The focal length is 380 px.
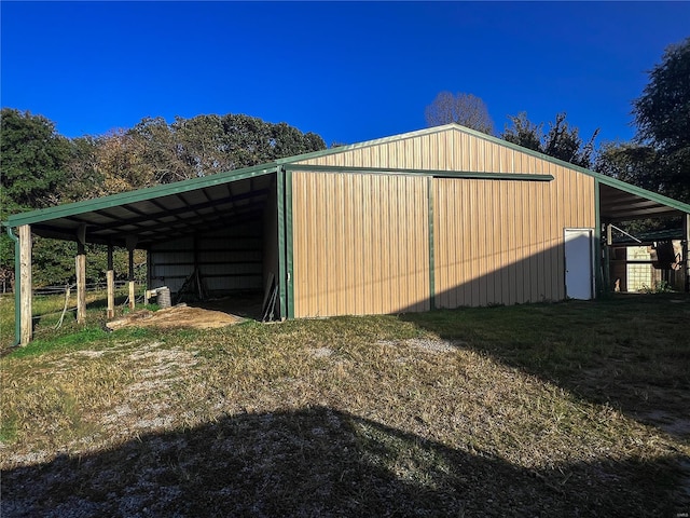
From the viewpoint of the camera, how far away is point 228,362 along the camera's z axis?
15.6 feet

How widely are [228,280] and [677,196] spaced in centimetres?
2106

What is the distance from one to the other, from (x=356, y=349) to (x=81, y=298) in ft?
23.7

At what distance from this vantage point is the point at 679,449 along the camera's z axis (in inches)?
96.4

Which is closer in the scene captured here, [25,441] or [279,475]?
[279,475]

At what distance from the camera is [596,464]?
2.29 metres

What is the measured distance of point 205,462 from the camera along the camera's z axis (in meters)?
2.44

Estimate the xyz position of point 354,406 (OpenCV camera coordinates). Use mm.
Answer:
(78, 1259, 3270)

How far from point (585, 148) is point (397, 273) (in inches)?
775

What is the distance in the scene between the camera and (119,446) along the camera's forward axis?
2.71 metres

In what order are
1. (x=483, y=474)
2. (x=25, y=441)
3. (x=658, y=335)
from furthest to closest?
(x=658, y=335) > (x=25, y=441) > (x=483, y=474)

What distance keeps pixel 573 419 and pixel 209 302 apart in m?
12.4

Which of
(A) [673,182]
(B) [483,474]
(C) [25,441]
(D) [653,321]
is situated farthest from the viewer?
(A) [673,182]

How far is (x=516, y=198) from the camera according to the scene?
920cm

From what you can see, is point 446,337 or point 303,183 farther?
point 303,183

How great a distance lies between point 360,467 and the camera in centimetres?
233

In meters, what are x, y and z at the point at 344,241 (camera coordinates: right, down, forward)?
(-0.01, -0.38, 8.24)

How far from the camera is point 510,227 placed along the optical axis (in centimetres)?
916

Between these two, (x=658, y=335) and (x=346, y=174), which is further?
(x=346, y=174)

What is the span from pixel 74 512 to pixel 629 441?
132 inches

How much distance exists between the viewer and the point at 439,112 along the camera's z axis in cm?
2570

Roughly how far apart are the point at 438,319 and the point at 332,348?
281 cm

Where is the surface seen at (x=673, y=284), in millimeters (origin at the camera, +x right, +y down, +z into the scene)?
(11264, 869, 13109)
